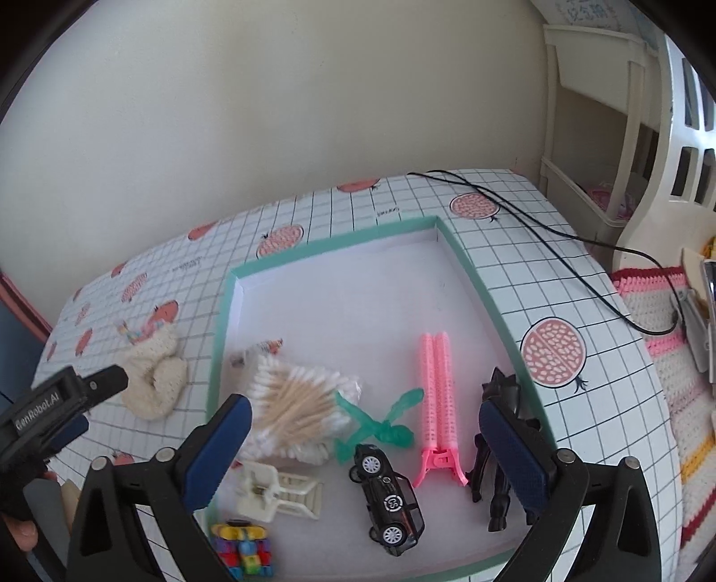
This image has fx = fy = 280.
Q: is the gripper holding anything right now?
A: no, the jaws are open and there's nothing held between them.
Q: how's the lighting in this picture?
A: soft and a bit dim, but clear enough
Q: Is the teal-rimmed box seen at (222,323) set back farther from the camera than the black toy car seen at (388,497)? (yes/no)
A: Yes
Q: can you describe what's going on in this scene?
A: an open gripper is reaching over a shallow white tray with a teal rim, which has a bunch of small items in it like cotton swabs, a toy car and a pink clip-like thing. the tray sits on a white grid-patterned cloth with red fruit prints, against a plain pale wall. off to the right there's a white shelf unit and some striped crochet fabric.
